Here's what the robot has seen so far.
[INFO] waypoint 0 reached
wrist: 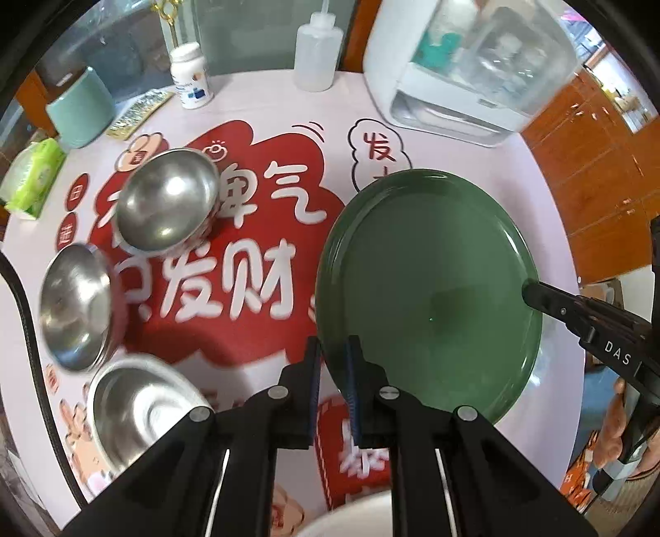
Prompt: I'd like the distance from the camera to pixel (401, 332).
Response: 14.0 centimetres

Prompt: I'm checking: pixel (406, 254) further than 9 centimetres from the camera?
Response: yes

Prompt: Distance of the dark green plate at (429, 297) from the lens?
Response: 14.7 centimetres

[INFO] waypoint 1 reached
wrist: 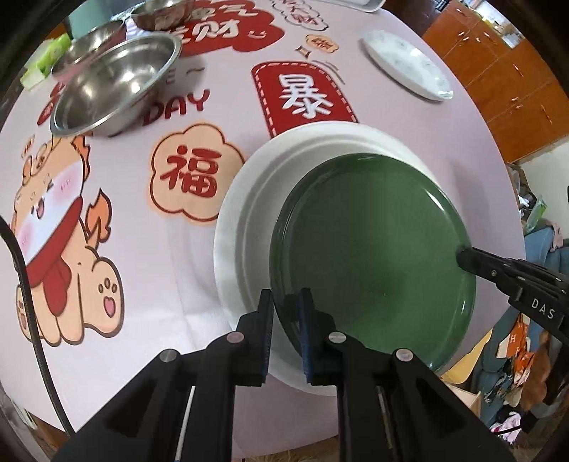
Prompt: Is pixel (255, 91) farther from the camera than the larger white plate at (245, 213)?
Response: yes

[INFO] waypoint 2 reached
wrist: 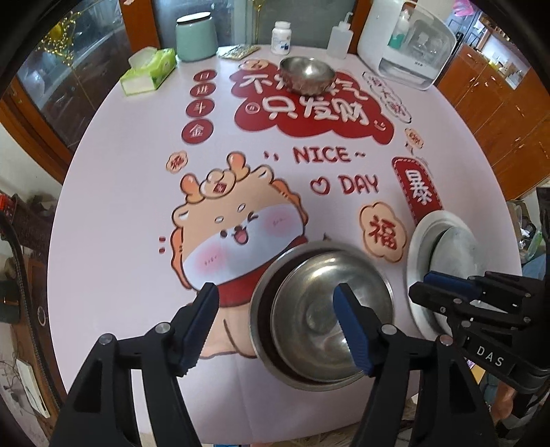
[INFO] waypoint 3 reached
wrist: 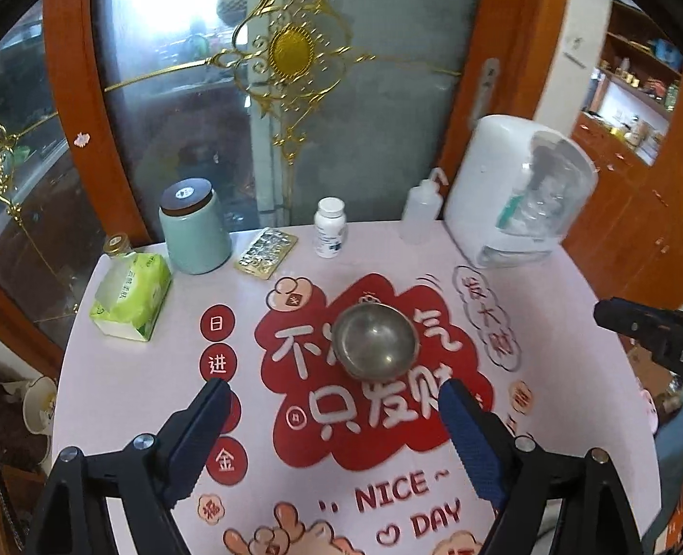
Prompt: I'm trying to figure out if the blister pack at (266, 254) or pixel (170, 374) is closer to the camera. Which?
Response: pixel (170, 374)

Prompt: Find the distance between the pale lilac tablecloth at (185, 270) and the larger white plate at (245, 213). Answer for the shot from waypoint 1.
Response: 6.1 centimetres

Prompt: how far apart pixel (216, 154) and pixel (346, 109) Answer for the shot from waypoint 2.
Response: 27.6 centimetres

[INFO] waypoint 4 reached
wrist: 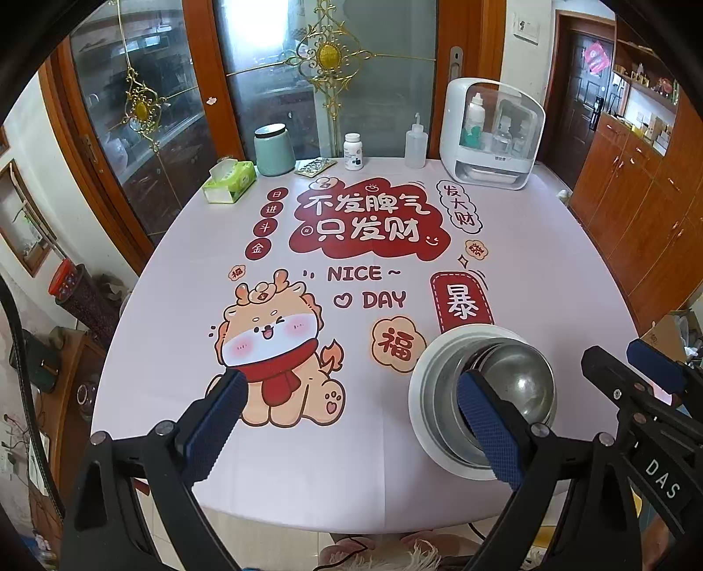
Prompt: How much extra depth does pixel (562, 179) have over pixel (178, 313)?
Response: 172.9 centimetres

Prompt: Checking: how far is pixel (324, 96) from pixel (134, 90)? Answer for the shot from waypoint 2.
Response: 44.2 centimetres

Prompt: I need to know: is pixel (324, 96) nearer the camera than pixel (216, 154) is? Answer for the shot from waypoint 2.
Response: no

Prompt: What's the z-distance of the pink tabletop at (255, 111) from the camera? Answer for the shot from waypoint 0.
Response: 28.1 centimetres

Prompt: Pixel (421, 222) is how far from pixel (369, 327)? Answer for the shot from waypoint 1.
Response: 9.6 centimetres

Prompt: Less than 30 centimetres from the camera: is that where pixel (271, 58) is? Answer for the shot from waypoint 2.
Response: no

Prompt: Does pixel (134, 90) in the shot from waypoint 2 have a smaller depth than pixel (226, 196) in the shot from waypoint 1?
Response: no

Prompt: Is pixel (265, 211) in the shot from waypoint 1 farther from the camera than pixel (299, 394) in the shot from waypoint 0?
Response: yes

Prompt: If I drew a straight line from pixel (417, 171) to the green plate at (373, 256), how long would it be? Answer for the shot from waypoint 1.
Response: 8.7 centimetres

